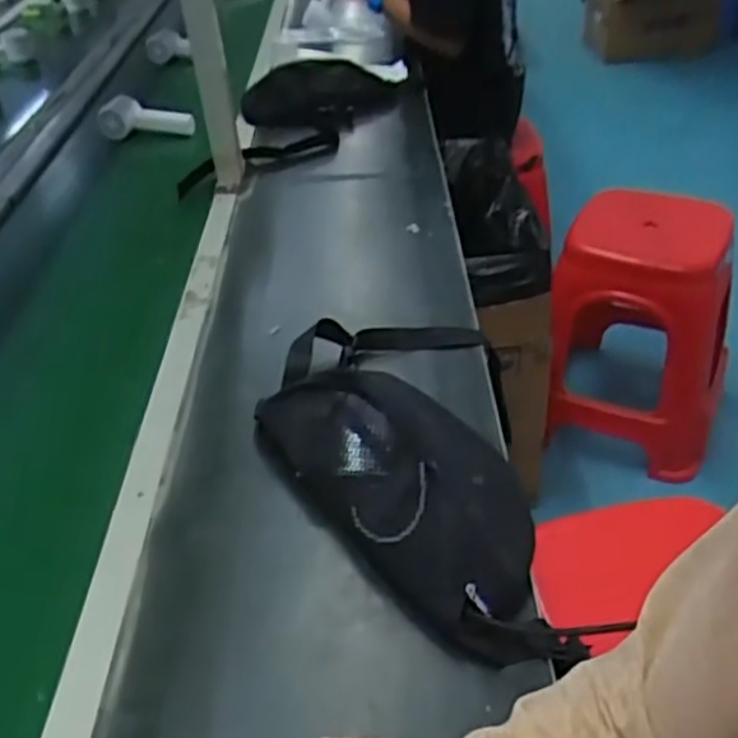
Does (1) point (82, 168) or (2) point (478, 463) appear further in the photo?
(1) point (82, 168)

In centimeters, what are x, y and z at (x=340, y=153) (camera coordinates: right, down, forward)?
(-4.4, -34.0, 122.3)

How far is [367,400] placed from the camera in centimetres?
63.5

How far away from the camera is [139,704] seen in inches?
20.25

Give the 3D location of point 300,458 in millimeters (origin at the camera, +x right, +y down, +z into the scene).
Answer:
(-61, 78, 681)

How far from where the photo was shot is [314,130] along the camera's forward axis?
1262mm

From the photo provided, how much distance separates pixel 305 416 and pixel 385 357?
152mm

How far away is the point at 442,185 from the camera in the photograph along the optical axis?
3.673ft

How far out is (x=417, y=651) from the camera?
54.2 centimetres

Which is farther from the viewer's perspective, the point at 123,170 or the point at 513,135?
the point at 513,135

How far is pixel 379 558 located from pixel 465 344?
0.291m

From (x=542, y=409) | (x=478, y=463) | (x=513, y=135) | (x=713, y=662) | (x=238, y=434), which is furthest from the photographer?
(x=513, y=135)

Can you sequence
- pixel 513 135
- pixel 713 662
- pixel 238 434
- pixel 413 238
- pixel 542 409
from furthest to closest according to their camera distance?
pixel 513 135 > pixel 542 409 > pixel 413 238 > pixel 238 434 > pixel 713 662

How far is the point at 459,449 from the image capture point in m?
0.644

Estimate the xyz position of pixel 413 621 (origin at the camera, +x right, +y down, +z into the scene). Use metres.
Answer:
(0.033, 0.185, 0.567)

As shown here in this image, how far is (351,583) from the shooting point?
0.591 m

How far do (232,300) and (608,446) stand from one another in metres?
0.990

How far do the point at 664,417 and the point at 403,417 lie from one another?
107.8 cm

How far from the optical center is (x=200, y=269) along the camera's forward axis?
3.099ft

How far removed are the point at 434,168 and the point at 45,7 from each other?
1.197m

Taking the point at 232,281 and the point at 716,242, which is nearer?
the point at 232,281

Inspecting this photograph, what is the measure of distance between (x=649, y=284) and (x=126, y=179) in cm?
96.0

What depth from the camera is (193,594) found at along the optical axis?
1.880 ft
